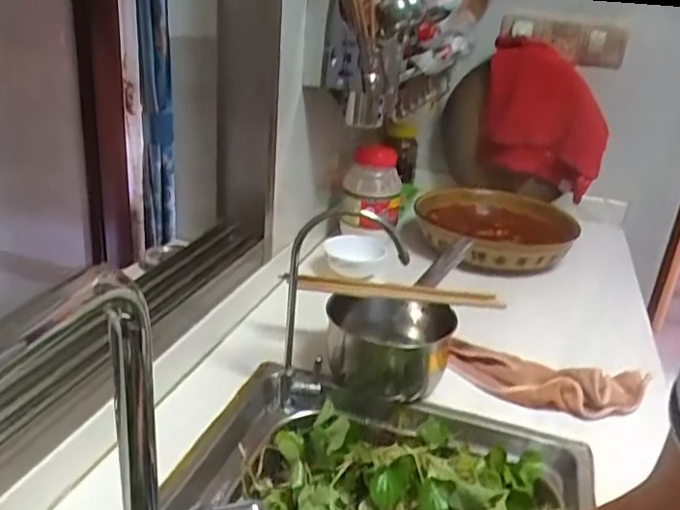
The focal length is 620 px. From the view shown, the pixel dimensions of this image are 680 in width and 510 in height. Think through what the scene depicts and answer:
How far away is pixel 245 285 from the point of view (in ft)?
2.92

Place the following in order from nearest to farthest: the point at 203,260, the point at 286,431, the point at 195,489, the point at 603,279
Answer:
the point at 195,489 → the point at 286,431 → the point at 203,260 → the point at 603,279

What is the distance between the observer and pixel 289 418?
75.3 centimetres

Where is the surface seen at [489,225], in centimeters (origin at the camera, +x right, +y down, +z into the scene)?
(29.1, -5.7, 120.6)

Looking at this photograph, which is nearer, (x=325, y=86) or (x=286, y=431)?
(x=286, y=431)

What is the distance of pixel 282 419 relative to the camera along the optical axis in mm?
756

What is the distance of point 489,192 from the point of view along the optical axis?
4.368 ft

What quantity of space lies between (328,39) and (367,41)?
0.422 ft

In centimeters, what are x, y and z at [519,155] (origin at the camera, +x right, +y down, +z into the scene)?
(39.2, -21.6, 135.0)

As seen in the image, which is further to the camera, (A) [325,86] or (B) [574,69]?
(B) [574,69]

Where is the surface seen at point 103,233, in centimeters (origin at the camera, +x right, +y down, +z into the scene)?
(-95.2, -8.8, 249.1)

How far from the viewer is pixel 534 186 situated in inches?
53.35

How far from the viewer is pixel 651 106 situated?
1.37 meters

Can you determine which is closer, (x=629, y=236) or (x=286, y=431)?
(x=286, y=431)

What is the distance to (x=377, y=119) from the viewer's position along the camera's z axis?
3.220ft

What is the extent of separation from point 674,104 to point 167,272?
3.906 feet

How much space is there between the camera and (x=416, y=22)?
1.03 meters

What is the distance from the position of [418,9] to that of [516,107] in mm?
399

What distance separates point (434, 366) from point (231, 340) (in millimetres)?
286

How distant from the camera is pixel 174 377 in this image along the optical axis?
757 millimetres

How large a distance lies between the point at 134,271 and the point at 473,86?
0.87 metres

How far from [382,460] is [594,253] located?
101.2 cm

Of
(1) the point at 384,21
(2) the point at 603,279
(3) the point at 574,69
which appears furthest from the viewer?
(2) the point at 603,279
